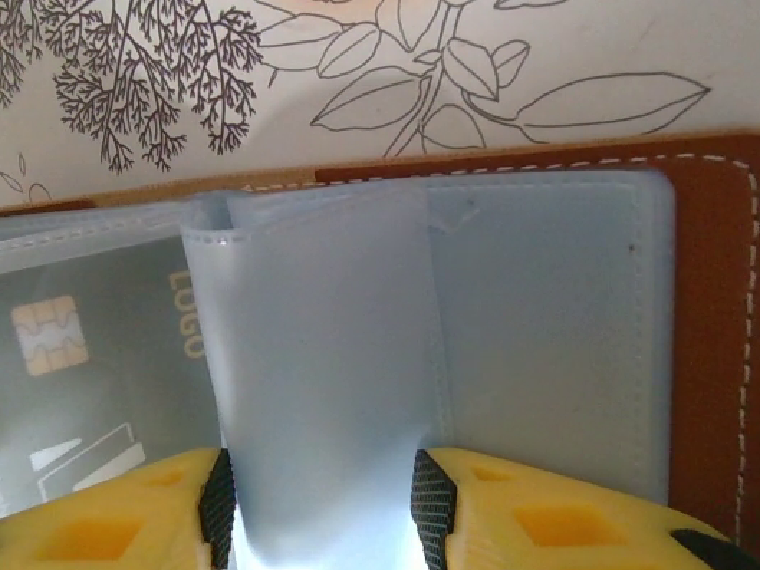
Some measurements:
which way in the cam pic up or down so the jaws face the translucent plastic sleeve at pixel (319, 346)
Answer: up
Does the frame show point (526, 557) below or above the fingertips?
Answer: below
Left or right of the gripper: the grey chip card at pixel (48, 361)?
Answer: left
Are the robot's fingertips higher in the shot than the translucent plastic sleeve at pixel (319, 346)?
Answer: no
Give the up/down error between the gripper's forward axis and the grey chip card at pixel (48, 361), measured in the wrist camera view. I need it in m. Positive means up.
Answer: 0.010
